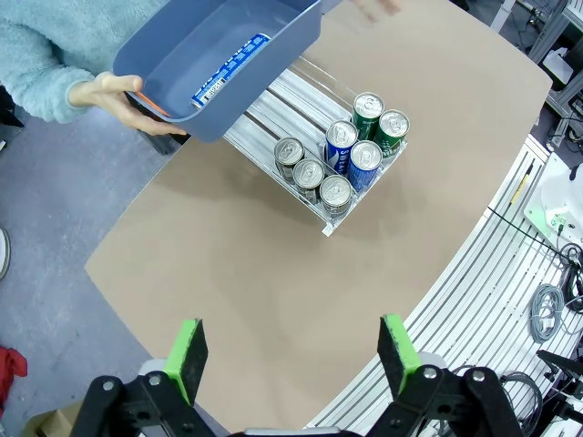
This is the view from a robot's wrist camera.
Operator: Give the depth of the racked cans at (336,193) relative to the camera. Measure in meters.
Robot: Approximately 0.515 metres.
Operator: Give the depth of the point at (523,270) relative to the camera. Measure in meters.
Robot: Approximately 0.698 metres.
Operator: Give the depth of the point at (24,167) relative to the camera. Measure in meters.
Robot: Approximately 1.753 metres.
Operator: Give the depth of the point at (210,309) relative to the camera. Measure in meters.
Robot: Approximately 0.622 metres.
Operator: Give the depth of the point at (61,403) relative to the camera. Measure in meters.
Robot: Approximately 1.403 metres.
Operator: Give the depth of the point at (64,182) relative to the camera. Measure in meters.
Robot: Approximately 1.690 metres.
Operator: How far is it from the point at (61,403) over to the racked cans at (336,193) (meters)?
Robot: They're about 2.063 metres apart.
Operator: Calculate the distance from the point at (210,309) to the point at (130,298). Measure in meters.
Robot: 0.190 metres
